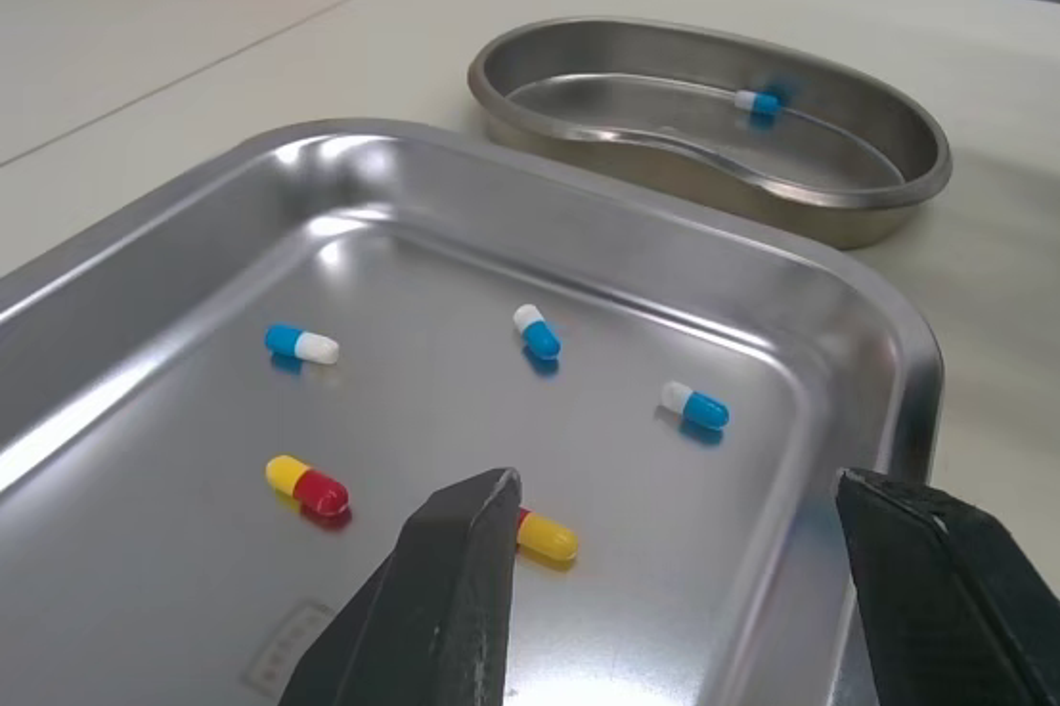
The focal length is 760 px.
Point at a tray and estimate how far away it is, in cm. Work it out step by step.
Position in the image: (618, 96)
Edges: (486, 47), (942, 187)
Apparent size = √((942 - 486)² + (187 - 47)²) = 477 px
Actual size ≈ 18.0 cm
Depth = focal length · actual size / apparent size = 760 · 18.0 / 477 = 28.7 cm
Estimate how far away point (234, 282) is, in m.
0.211
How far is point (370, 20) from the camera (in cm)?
35.3
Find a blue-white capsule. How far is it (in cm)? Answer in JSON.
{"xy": [542, 343], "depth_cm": 20.1}
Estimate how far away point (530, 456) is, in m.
0.182
